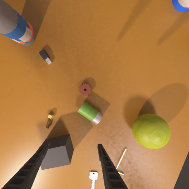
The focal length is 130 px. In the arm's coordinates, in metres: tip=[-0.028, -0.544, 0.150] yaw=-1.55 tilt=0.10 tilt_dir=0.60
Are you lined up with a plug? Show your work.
Plug: pixel (45, 56)
Spot straight below the gripper: (81, 118)
Error right in the image: about -0.079 m
Error up in the image: about 0.131 m
Image right, in the arm's axes = (cos(yaw), sin(yaw)) = (cos(-1.55), sin(-1.55)) = (0.021, -1.000)
Image up, in the arm's axes = (-sin(yaw), cos(yaw)) = (1.000, 0.021)
Move = error right * image right + error up * image up = -0.079 * (0.021, -1.000) + 0.131 * (1.000, 0.021) = (0.129, 0.082) m
Goal = tip + move = (-0.028, -0.544) + (0.129, 0.082) = (0.101, -0.462) m
Length of the move = sqrt(0.129^2 + 0.082^2) = 0.153 m
Lined up (within 0.02 m)? 0.153 >= 0.02, so no
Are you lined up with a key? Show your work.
Key: pixel (93, 177)
Spot straight below the gripper: (81, 118)
Error right in the image: about 0.035 m
Error up in the image: about -0.142 m
Image right, in the arm's axes = (cos(yaw), sin(yaw)) = (cos(-1.55), sin(-1.55)) = (0.021, -1.000)
Image up, in the arm's axes = (-sin(yaw), cos(yaw)) = (1.000, 0.021)
Move = error right * image right + error up * image up = 0.035 * (0.021, -1.000) + (-0.142) * (1.000, 0.021) = (-0.141, -0.038) m
Goal = tip + move = (-0.028, -0.544) + (-0.141, -0.038) = (-0.169, -0.582) m
Length of the move = sqrt((-0.141)^2 + (-0.038)^2) = 0.146 m
Lined up (within 0.02 m)? 0.146 >= 0.02, so no
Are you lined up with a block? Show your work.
Block: pixel (58, 152)
Spot straight below the gripper: (81, 118)
Error right in the image: about -0.037 m
Error up in the image: about -0.054 m
Image right, in the arm's axes = (cos(yaw), sin(yaw)) = (cos(-1.55), sin(-1.55)) = (0.021, -1.000)
Image up, in the arm's axes = (-sin(yaw), cos(yaw)) = (1.000, 0.021)
Move = error right * image right + error up * image up = -0.037 * (0.021, -1.000) + (-0.054) * (1.000, 0.021) = (-0.055, 0.036) m
Goal = tip + move = (-0.028, -0.544) + (-0.055, 0.036) = (-0.083, -0.508) m
Length of the move = sqrt((-0.055)^2 + 0.036^2) = 0.066 m
Lined up (within 0.02 m)? 0.066 >= 0.02, so no
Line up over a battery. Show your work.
Battery: pixel (90, 113)
Spot straight below the gripper: (81, 118)
Error right in the image: about 0.020 m
Error up in the image: about 0.019 m
Image right, in the arm's axes = (cos(yaw), sin(yaw)) = (cos(-1.55), sin(-1.55)) = (0.021, -1.000)
Image up, in the arm's axes = (-sin(yaw), cos(yaw)) = (1.000, 0.021)
Move = error right * image right + error up * image up = 0.020 * (0.021, -1.000) + 0.019 * (1.000, 0.021) = (0.019, -0.020) m
Goal = tip + move = (-0.028, -0.544) + (0.019, -0.020) = (-0.009, -0.564) m
Length of the move = sqrt(0.019^2 + (-0.020)^2) = 0.028 m
Lined up before the move (within 0.02 m)? 0.028 >= 0.02, so no
